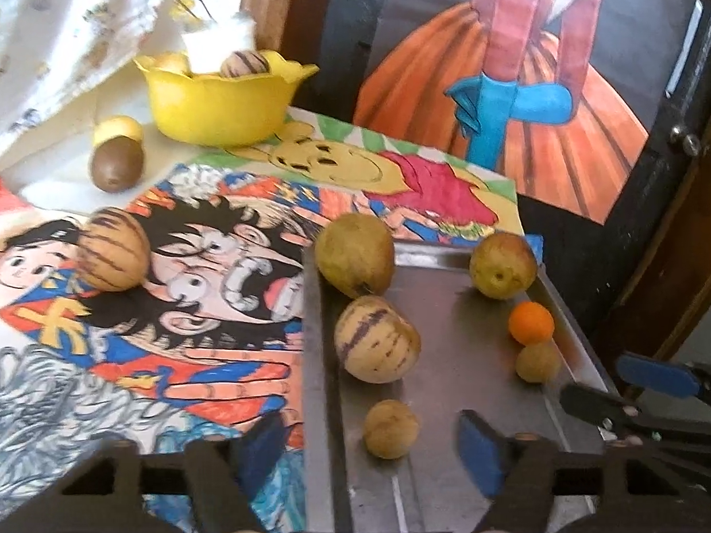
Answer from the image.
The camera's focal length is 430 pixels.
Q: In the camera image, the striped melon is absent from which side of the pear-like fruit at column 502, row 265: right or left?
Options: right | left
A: right
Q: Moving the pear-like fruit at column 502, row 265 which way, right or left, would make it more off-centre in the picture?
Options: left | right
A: right
